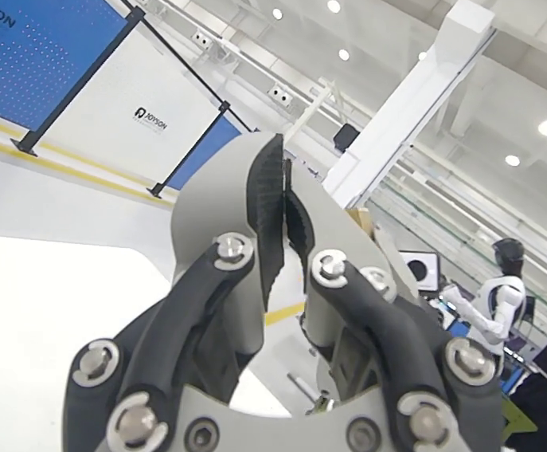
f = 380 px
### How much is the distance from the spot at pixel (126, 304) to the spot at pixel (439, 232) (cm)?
roughly 658.8 centimetres

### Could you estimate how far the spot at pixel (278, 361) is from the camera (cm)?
roughly 267.7 centimetres

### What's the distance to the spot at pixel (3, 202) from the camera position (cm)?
roughly 176.9 centimetres

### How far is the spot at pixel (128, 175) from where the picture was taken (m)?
roughly 3.399 metres

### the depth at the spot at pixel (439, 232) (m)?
roughly 6.444 metres

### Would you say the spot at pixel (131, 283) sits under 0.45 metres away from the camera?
no

